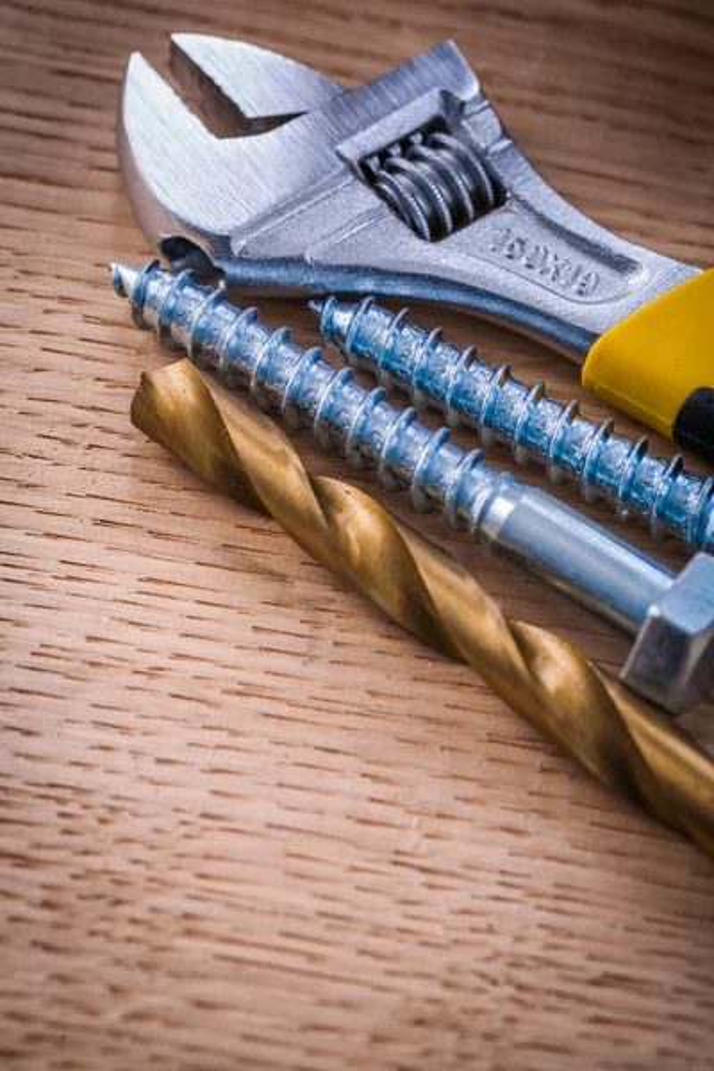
| the surface at x=498, y=498 to the silver screw thread at pixel x=398, y=445 dist | 0.013 meters |
| nearer to lens (the surface at x=498, y=498 / the surface at x=104, y=34) | the surface at x=498, y=498 |
| measured depth of the silver screw thread at pixel x=398, y=445 | 0.218 meters |
| range the surface at x=318, y=734 to the surface at x=529, y=675 | 0.021 meters |
| the surface at x=318, y=734 depth from viewpoint | 0.210 meters |
| estimated depth of the surface at x=529, y=675 | 0.205 meters |
